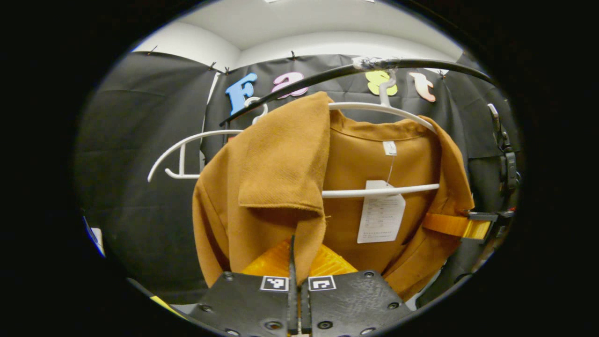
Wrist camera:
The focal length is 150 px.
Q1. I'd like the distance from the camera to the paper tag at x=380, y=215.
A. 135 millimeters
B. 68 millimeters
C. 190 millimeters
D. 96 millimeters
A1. A

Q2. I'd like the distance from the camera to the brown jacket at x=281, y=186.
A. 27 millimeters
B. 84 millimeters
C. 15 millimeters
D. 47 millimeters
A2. B

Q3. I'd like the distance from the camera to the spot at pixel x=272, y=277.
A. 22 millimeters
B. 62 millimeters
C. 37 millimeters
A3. B

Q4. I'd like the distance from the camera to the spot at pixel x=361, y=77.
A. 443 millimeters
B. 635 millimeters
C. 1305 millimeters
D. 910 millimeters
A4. B

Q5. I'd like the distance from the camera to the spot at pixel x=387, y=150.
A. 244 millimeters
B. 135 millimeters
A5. B

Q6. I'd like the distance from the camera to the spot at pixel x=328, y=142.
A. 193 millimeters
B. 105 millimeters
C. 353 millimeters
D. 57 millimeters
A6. B

